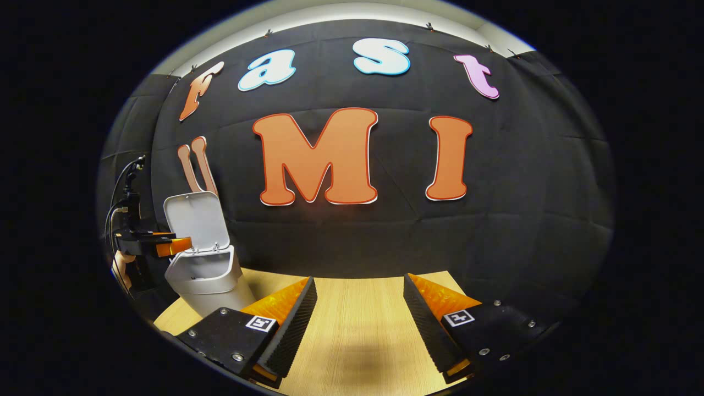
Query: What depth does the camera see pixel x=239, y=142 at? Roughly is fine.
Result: 46 cm
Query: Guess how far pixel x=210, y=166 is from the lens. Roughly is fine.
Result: 47 cm
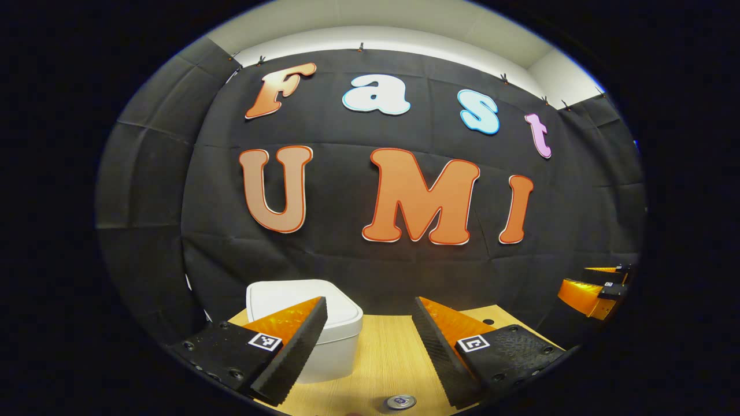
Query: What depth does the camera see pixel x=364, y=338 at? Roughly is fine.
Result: 50 cm
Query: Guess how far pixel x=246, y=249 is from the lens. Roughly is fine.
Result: 58 cm
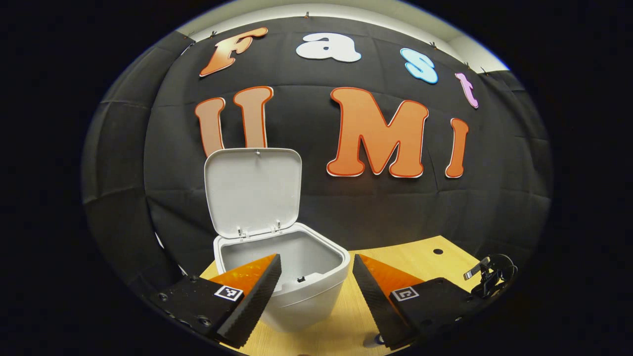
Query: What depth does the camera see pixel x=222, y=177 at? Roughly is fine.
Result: 25 cm
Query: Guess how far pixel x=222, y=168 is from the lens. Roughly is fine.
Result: 25 cm
